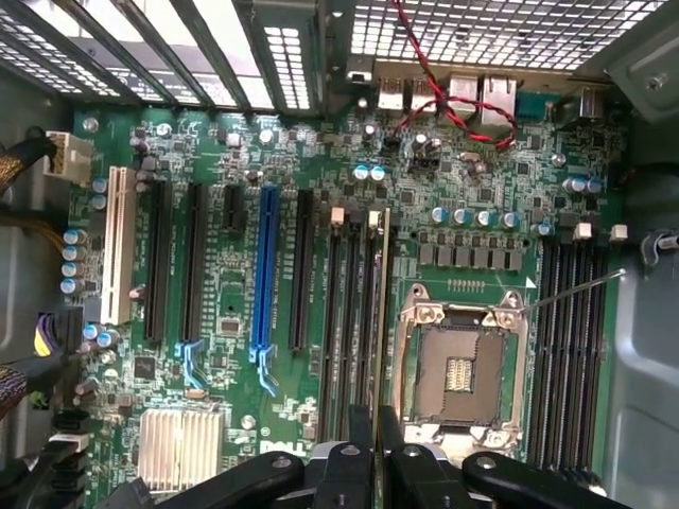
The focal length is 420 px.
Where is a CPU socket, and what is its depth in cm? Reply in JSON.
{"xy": [462, 366], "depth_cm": 24.5}
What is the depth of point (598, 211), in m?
0.245
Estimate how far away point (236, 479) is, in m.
0.083
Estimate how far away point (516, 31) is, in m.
0.173
